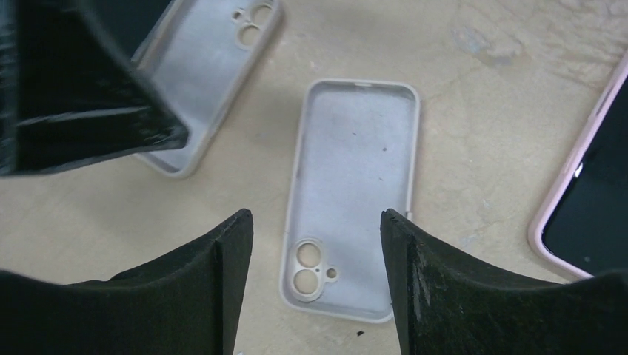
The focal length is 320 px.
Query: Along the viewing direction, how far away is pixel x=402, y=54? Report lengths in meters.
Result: Approximately 0.216 meters.
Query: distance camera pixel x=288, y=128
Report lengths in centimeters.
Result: Estimated at 22.4 centimeters.
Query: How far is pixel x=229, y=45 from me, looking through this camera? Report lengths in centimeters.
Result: Around 23.6 centimeters.
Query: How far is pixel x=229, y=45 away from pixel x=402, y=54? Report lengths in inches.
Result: Around 4.9 inches.
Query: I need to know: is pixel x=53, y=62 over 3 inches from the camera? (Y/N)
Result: Y
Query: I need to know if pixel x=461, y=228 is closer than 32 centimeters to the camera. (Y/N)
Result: Y
